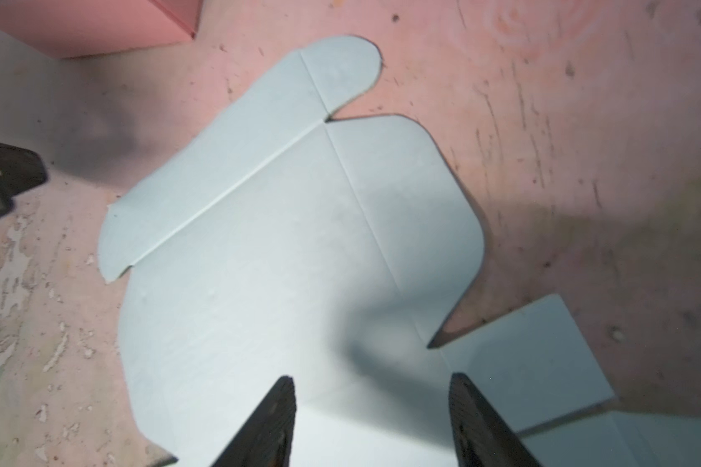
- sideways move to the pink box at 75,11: left: 16.2 centimetres
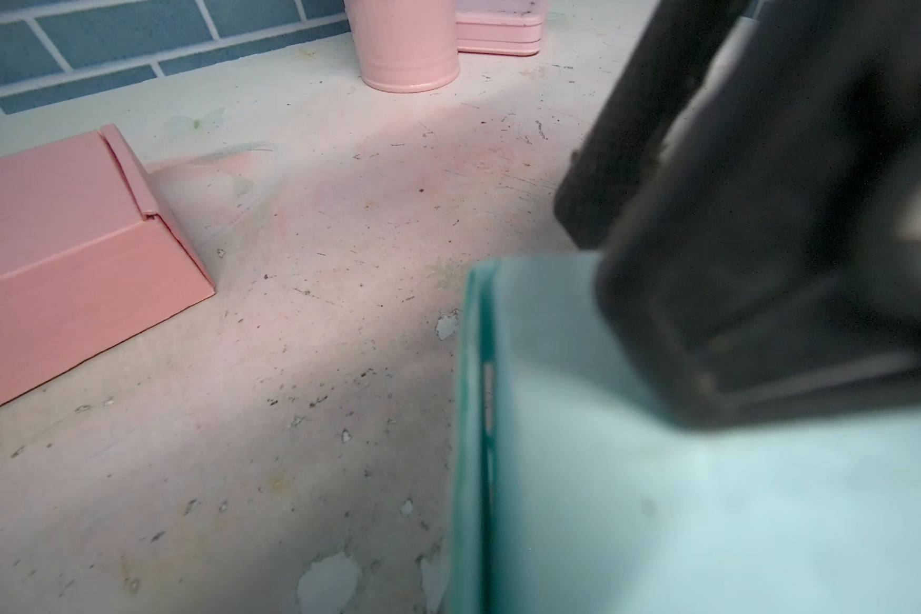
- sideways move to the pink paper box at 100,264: left: 15.5 centimetres
